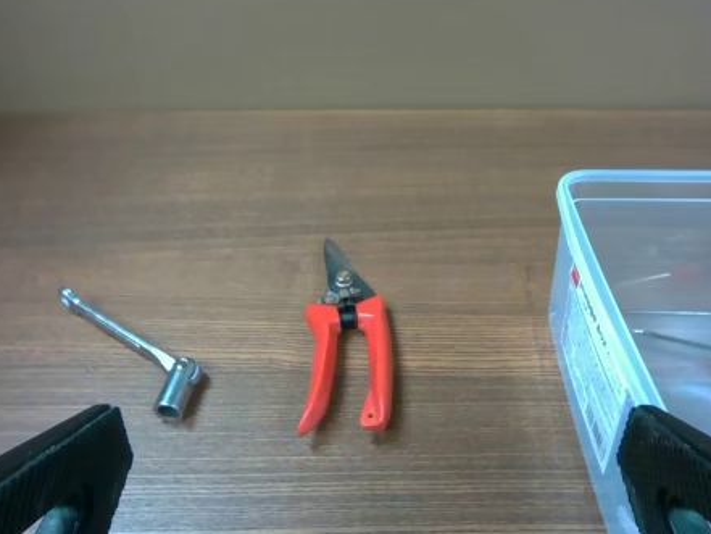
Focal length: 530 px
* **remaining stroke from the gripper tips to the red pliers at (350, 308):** 214 mm
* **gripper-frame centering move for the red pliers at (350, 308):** 18 mm left, 113 mm down
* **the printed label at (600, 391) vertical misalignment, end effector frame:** 72 mm down
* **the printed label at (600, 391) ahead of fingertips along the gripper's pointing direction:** 92 mm
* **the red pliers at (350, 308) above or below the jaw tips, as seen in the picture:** above
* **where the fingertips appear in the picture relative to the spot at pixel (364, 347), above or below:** below
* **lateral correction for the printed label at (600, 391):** right
